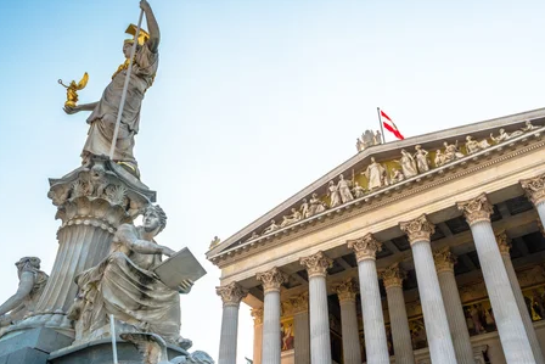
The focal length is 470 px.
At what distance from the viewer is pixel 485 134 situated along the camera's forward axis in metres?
22.6

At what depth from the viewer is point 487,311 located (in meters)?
25.8

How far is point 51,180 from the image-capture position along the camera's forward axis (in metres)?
7.19

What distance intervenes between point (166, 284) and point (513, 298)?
17.0 metres

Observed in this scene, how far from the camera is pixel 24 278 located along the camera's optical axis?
21.8 feet

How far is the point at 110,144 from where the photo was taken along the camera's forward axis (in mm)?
8050

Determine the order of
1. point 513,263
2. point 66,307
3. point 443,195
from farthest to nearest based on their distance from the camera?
point 513,263 → point 443,195 → point 66,307

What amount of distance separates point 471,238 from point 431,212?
154 inches

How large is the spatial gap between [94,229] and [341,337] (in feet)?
83.0

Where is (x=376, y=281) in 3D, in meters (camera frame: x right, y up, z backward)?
(4.90, -4.70, -21.88)

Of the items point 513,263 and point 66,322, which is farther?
point 513,263

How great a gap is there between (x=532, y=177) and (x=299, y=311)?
1485 cm

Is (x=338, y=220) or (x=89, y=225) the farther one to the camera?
(x=338, y=220)

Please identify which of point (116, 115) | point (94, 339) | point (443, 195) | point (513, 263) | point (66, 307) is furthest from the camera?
point (513, 263)

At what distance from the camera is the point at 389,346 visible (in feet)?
88.4

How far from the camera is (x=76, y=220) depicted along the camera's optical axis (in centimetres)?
686

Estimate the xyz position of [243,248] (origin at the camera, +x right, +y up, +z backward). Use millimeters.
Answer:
(-1605, -3805, -26748)

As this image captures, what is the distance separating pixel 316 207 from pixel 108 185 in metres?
19.4

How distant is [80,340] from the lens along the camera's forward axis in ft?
17.0

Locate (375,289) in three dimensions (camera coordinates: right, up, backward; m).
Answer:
(4.76, -4.96, -21.51)

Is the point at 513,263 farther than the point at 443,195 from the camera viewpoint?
Yes

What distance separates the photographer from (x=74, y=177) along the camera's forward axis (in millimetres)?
7039

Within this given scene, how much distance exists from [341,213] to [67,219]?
18.6m
